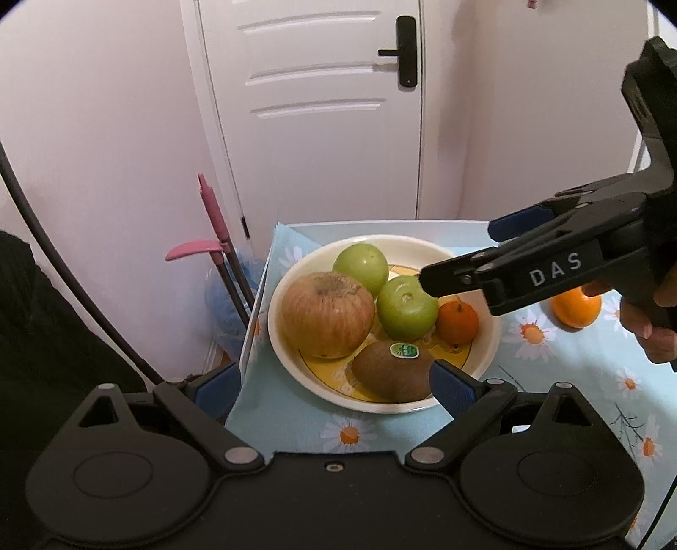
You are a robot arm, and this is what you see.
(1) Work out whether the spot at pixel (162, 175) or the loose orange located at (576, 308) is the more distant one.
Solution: the spot at pixel (162, 175)
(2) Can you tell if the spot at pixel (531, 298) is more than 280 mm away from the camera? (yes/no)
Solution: no
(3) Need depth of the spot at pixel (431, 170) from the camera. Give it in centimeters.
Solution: about 115.2 cm
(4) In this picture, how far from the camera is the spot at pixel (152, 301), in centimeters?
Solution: about 77.0 cm
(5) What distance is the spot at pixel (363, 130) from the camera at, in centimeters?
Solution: about 105.1 cm
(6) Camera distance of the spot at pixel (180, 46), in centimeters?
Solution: about 73.9 cm
